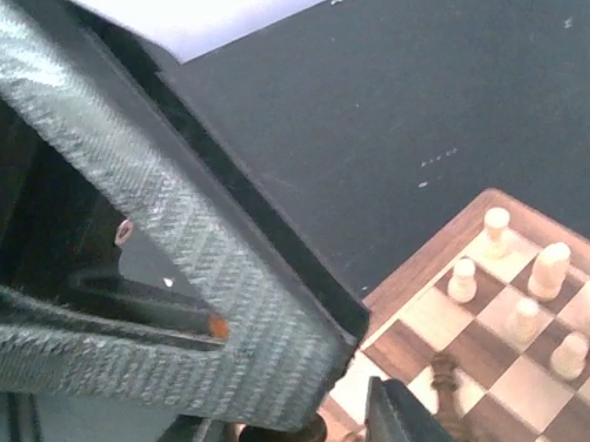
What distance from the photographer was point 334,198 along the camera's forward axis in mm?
410

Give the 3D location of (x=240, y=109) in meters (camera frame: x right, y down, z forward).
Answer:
(-0.050, -0.103, 0.499)

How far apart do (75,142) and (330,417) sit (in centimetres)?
24.9

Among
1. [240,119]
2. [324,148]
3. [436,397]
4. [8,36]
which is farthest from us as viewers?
[240,119]

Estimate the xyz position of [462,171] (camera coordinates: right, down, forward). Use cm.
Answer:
(12.4, -3.7, 40.3)

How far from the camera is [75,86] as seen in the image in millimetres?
68

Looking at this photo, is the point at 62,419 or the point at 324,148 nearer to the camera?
the point at 62,419

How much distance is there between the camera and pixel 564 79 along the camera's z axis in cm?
44.2

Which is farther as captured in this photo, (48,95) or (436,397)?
(436,397)

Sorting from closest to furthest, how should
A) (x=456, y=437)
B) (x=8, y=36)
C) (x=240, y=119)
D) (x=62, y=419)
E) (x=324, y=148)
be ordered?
(x=8, y=36), (x=456, y=437), (x=62, y=419), (x=324, y=148), (x=240, y=119)

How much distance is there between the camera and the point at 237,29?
0.641 metres

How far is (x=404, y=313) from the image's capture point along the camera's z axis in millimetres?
314

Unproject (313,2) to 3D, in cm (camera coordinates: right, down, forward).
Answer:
(2.1, -24.2, 59.4)

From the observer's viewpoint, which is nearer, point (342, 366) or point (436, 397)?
point (342, 366)

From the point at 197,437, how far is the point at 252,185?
0.151ft

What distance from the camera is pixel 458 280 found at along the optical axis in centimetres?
30.0

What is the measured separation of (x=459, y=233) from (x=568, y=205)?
8.7cm

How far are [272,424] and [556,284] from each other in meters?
0.263

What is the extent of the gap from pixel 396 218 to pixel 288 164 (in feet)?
0.342

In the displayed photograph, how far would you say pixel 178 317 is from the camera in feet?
0.325

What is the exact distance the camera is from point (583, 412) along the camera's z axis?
264 millimetres

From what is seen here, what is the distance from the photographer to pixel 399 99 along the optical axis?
0.464 metres

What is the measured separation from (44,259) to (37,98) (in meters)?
0.046
